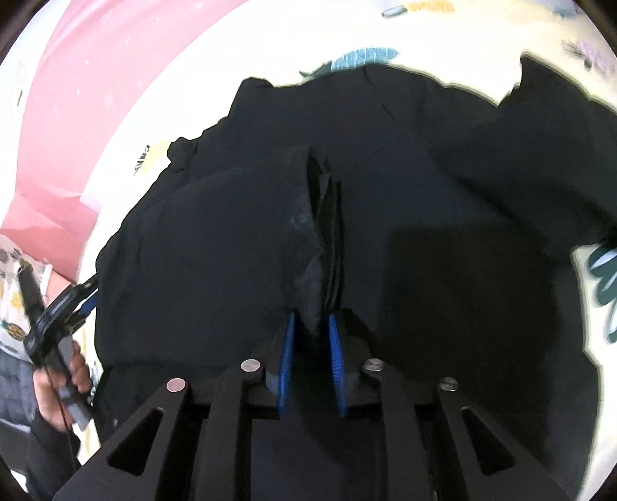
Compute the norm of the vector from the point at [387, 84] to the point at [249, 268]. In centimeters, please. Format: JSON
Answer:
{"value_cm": 19.0}
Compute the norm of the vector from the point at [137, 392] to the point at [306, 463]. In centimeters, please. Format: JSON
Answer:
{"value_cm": 17.7}
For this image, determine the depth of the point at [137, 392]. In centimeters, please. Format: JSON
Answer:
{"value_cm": 16.0}
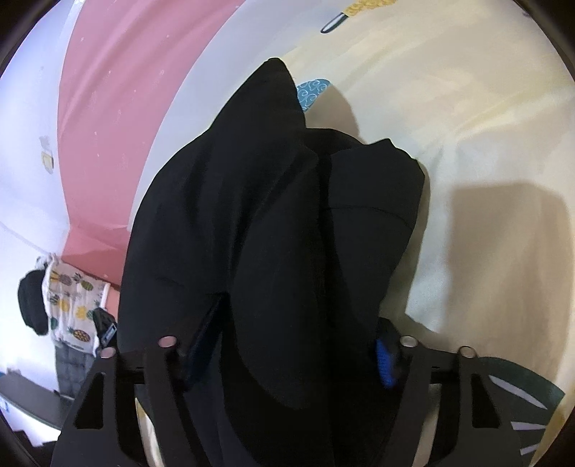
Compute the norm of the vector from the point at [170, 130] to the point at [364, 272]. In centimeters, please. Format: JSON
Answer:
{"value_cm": 66.8}
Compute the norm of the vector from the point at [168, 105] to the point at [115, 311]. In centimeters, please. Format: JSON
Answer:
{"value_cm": 94.7}
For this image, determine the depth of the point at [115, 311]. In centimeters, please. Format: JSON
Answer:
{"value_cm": 80.6}
